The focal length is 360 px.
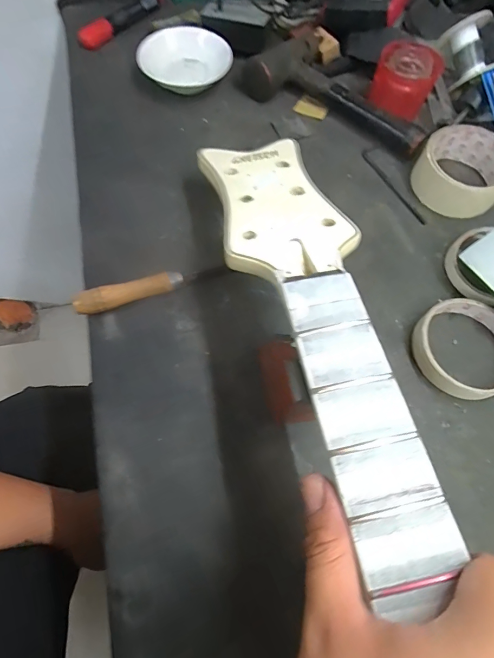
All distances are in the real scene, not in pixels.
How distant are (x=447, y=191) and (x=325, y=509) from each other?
33.2 cm

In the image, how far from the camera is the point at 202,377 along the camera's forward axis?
298mm

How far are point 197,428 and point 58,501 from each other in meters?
0.277

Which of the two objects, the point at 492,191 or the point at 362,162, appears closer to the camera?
the point at 492,191

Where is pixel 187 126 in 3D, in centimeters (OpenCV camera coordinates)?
(-6.7, -22.8, 40.7)

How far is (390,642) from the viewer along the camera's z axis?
0.425ft

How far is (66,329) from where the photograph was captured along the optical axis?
1099mm

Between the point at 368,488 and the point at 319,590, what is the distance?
4.7cm

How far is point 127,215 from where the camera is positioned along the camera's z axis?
0.362 metres

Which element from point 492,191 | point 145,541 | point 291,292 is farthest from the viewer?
point 492,191

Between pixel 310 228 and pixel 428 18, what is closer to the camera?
pixel 310 228

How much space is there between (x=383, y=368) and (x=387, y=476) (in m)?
0.054

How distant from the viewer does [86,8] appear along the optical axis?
499mm

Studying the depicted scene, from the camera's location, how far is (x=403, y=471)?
174 mm

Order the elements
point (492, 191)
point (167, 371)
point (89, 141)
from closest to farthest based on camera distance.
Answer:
point (167, 371) < point (492, 191) < point (89, 141)

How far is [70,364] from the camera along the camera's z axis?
3.630 ft

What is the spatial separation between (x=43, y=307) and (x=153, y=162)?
94.9cm

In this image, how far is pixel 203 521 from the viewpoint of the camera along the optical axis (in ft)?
0.845

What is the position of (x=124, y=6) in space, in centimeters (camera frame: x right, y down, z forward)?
(-15.9, -42.0, 47.0)

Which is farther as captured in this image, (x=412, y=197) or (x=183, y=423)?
(x=412, y=197)

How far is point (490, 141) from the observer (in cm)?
37.5

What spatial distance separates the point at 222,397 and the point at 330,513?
14.1 centimetres

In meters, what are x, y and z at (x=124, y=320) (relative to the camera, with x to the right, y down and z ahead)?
(-0.105, -0.007, 0.309)
